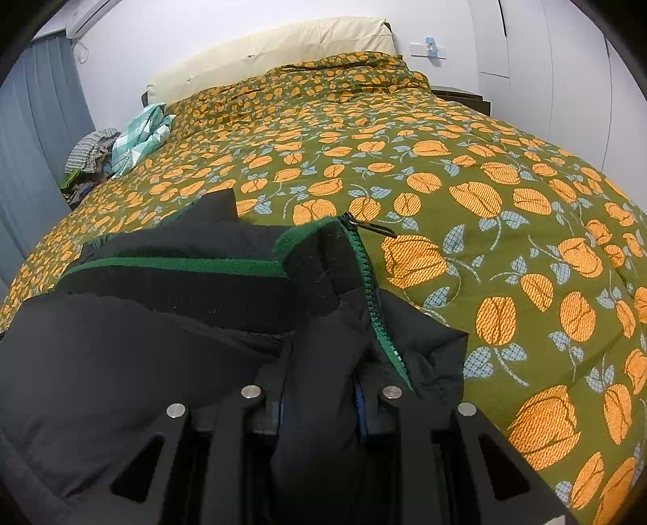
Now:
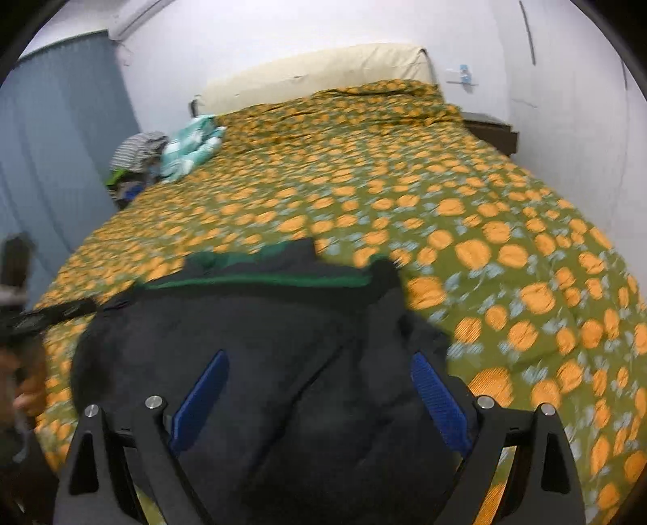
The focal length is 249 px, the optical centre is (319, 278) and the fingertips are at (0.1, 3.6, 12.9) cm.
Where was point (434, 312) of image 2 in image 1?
[434, 291]
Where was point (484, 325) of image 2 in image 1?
[521, 303]
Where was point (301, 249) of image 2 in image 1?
[204, 204]
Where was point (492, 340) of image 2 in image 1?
[539, 328]
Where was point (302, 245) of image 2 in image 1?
[207, 200]
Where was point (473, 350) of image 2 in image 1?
[514, 351]
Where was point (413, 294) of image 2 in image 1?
[393, 263]
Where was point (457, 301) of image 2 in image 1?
[468, 267]
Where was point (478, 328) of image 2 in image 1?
[515, 311]
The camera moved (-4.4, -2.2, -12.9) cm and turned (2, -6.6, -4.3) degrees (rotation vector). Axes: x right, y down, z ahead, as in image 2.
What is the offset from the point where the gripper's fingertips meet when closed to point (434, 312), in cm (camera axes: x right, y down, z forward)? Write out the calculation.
Same point in image 1: (434, 291)
Lens distortion: too large to triangulate
Depth by eye ≈ 26.5 cm
Right of the camera ≈ 13.4 cm
Down from the camera ≈ 3.9 cm
From the fingertips = (right, down, depth) − fingertips = (13.4, 3.9, 26.5) − (0.1, 3.6, 12.9) = (13.3, 0.3, 13.6) cm
Between the fingers? no
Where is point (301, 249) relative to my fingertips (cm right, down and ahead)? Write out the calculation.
Same point in image 1: (204, 204)
Lens distortion: too large to triangulate
Depth by eye ≈ 33.6 cm
Right of the camera = (x − centre x) × depth / focal length = (301 − 319) × 33.6 / 249 = -2.4 cm
Down from the camera = (y − centre y) × depth / focal length = (249 − 278) × 33.6 / 249 = -3.9 cm
From the fingertips = (right, down, depth) − fingertips = (-2.4, -3.9, 33.6) − (0.1, 3.6, 12.9) = (-2.5, -7.5, 20.7) cm
Between the fingers? no
